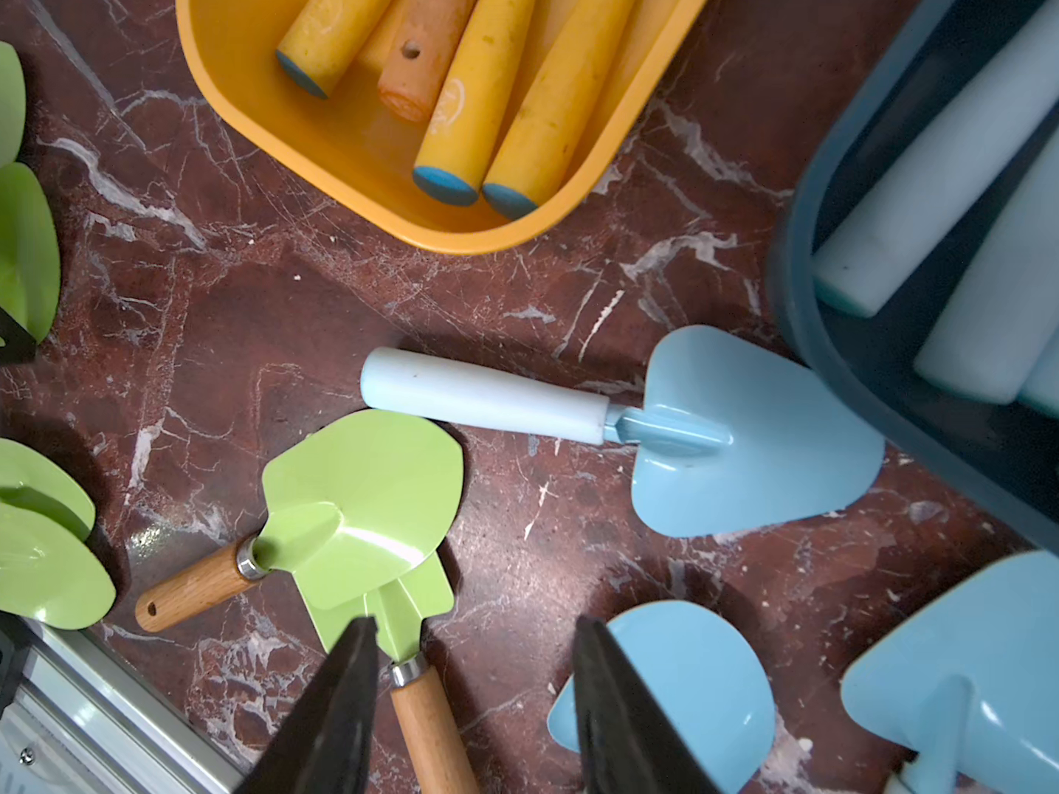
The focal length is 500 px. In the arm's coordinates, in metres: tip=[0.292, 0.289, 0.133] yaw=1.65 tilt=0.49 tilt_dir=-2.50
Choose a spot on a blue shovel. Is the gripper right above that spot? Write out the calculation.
Blue shovel: at (756, 451)
Going straight down, the gripper lands at: (557, 460)
Offset right in the picture ≈ 0.072 m
Offset up in the picture ≈ 0.014 m
Picture right, in the arm's axes = (cos(yaw), sin(yaw)) = (cos(1.65), sin(1.65)) = (-0.079, 0.997)
Picture up, in the arm's axes = (-sin(yaw), cos(yaw)) = (-0.997, -0.079)
Move = offset right × picture right + offset up × picture up = 0.072 × (-0.079, 0.997) + 0.014 × (-0.997, -0.079) = (-0.020, 0.071) m
Goal = tip + move = (0.292, 0.289) + (-0.020, 0.071) = (0.272, 0.360) m
Length of the move = √((-0.020)² + 0.071²) = 0.074 m
Lined up (within 0.02 m)? 0.074 ≥ 0.02, so no
